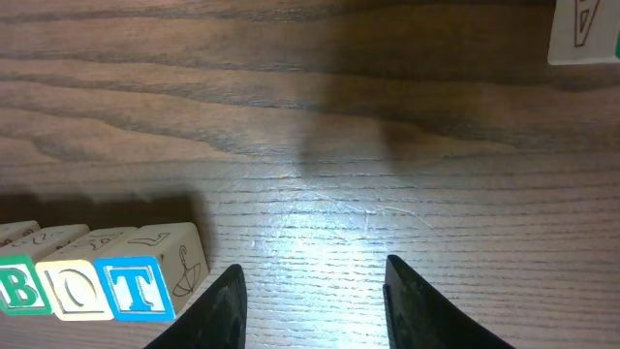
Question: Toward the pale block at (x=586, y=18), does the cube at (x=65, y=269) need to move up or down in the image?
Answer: up

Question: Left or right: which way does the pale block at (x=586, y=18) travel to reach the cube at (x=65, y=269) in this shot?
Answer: left

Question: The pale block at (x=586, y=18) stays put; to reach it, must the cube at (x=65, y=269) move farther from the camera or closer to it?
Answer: closer

